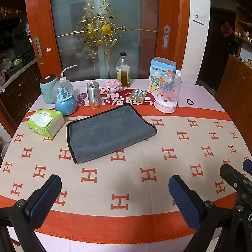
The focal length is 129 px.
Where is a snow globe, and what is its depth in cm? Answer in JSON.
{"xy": [64, 98], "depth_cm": 48.8}
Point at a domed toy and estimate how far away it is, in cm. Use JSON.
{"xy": [167, 92], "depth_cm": 47.0}
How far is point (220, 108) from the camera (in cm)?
56.7
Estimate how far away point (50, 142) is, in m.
0.441
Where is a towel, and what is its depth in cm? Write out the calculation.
Pixel: (108, 131)
Endpoints: (67, 145), (145, 120)
Apparent size = sqrt((145 - 67)^2 + (145 - 120)^2) = 82 px
Physical size ≈ 29.6 cm
Distance from the camera = focal length * physical size / apparent size = 129 * 29.6 / 82 = 46.6 cm
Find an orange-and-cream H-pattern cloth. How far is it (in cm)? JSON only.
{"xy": [135, 165], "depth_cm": 37.8}
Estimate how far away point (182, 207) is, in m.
0.082
